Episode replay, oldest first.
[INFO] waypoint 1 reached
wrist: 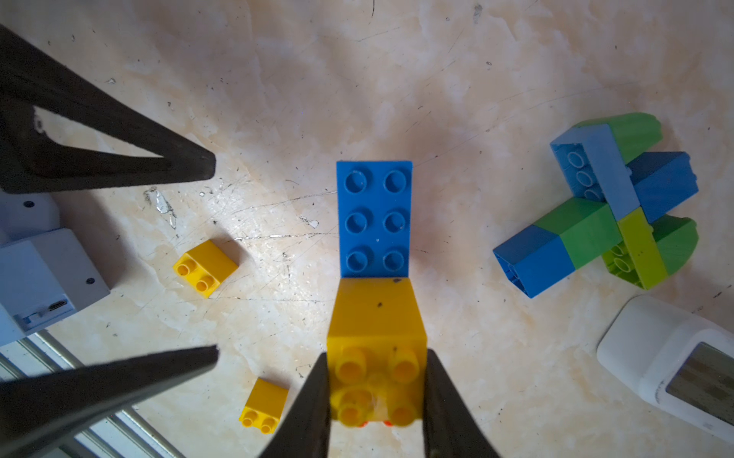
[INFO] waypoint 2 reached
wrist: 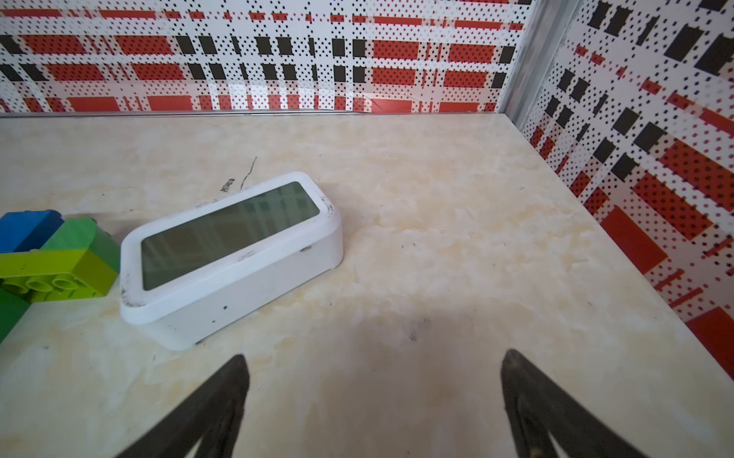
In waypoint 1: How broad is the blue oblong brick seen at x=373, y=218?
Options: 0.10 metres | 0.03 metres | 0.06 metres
0.03 metres
